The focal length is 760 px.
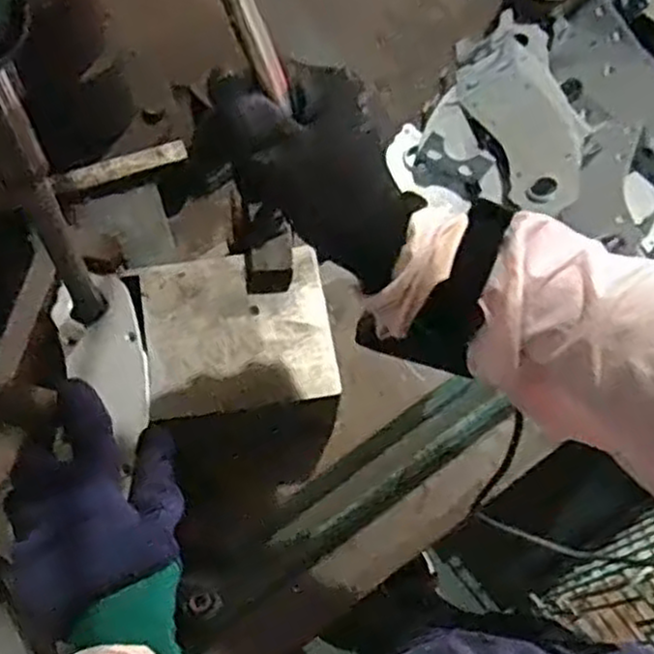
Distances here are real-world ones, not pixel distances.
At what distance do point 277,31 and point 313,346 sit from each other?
0.425 metres

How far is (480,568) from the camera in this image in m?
1.324

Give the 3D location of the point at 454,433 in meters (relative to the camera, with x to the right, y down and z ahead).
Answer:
(0.098, 0.089, 0.611)

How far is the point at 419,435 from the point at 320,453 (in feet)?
0.260

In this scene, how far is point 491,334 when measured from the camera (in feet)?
1.208

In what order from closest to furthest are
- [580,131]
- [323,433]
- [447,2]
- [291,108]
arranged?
[291,108], [323,433], [580,131], [447,2]

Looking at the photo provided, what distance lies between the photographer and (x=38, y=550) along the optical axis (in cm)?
41.2

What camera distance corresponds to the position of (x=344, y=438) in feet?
1.953

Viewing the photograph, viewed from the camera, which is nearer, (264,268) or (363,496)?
(264,268)

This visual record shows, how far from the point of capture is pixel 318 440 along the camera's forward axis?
23.53 inches

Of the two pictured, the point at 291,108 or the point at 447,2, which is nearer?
the point at 291,108

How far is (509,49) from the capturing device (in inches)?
30.74

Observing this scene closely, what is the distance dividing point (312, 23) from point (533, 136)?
25.6cm

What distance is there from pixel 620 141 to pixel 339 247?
1.486 feet

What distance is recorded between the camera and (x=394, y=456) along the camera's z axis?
0.608 meters

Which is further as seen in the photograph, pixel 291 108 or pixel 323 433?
pixel 323 433

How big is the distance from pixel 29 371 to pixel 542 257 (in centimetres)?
32.4

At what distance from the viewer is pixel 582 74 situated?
799mm

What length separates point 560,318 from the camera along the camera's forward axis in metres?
0.357

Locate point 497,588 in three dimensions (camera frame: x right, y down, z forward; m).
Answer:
(0.292, 0.462, 1.313)

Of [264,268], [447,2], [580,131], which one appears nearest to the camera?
[264,268]

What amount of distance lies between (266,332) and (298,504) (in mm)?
154

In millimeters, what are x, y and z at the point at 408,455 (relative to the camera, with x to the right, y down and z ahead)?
(63, 106, 610)
